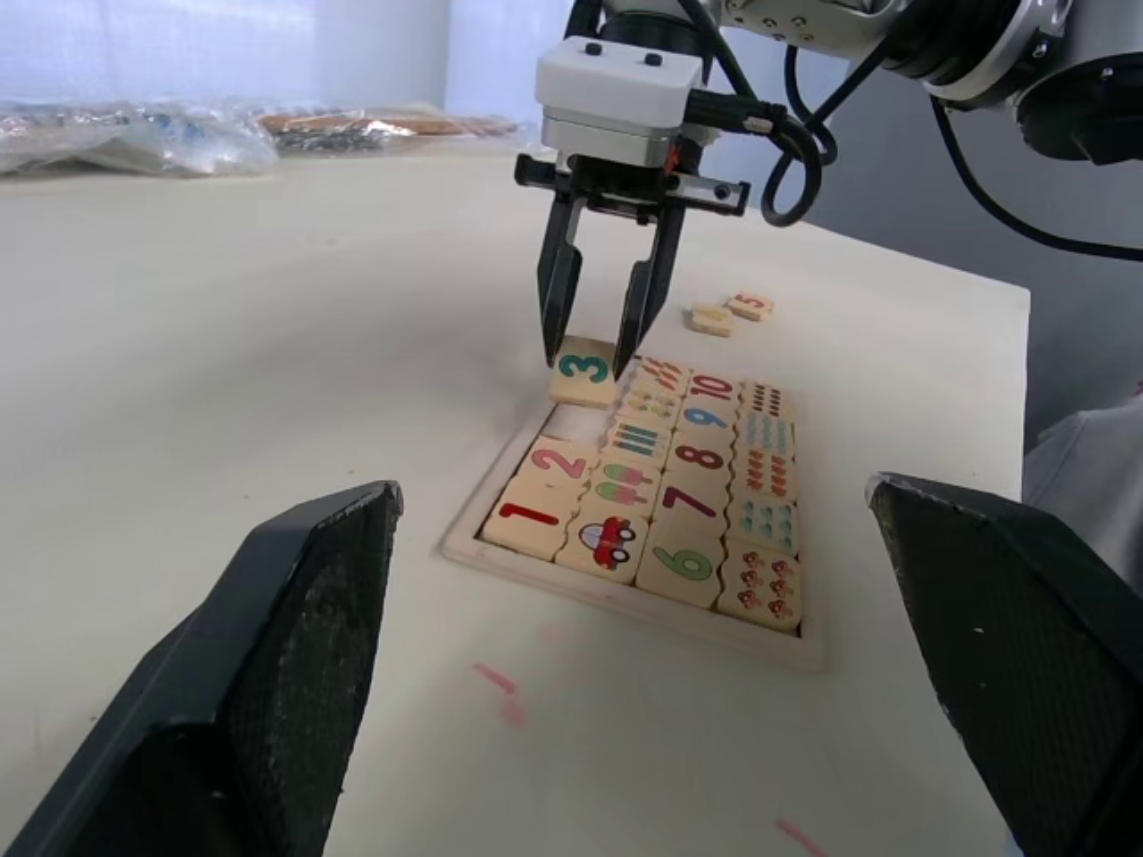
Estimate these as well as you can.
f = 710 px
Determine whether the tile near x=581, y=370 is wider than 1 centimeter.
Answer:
Yes.
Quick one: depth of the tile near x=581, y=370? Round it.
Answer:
0.32 meters.
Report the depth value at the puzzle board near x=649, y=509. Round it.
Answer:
0.27 meters.
